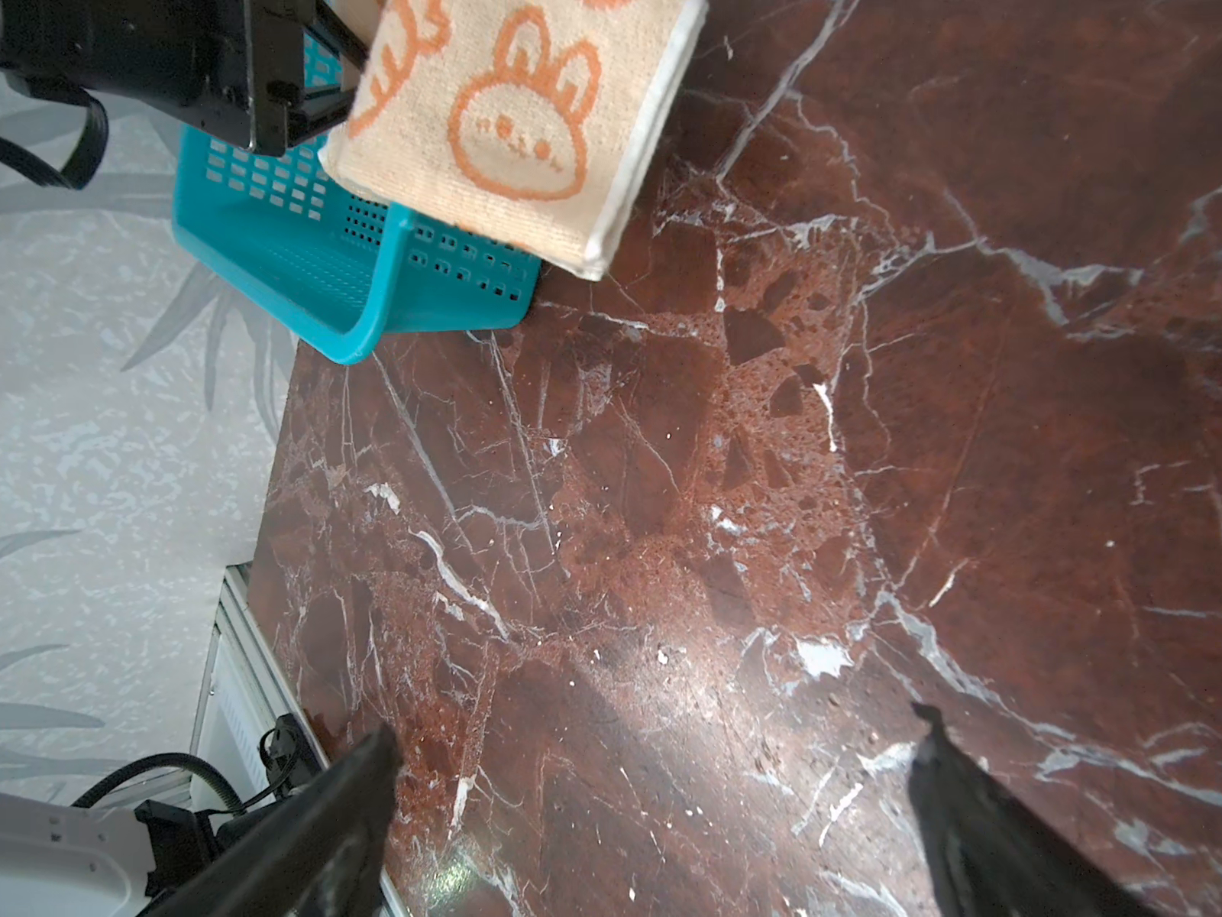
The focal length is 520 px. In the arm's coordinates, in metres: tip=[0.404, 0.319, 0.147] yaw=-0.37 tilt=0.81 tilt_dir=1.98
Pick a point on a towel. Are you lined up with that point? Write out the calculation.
Towel: pixel (509, 109)
Where the gripper would land if lowered vertically: (846, 619)
Gap right in the picture: about -0.101 m
Gap up in the picture: about 0.190 m
Picture right, in the arm's axes = (cos(yaw), sin(yaw)) = (cos(-0.37), sin(-0.37)) = (0.932, -0.362)
Picture up, in the arm's axes = (-sin(yaw), cos(yaw)) = (0.362, 0.932)
Move = gap right * picture right + gap up * picture up = -0.101 * (0.932, -0.362) + 0.190 * (0.362, 0.932) = (-0.025, 0.214) m
Goal = tip + move = (0.404, 0.319) + (-0.025, 0.214) = (0.379, 0.533) m
Distance to move = sqrt((-0.025)^2 + 0.214^2) = 0.215 m
Lined up (within 0.02 m)? 0.215 >= 0.02, so no
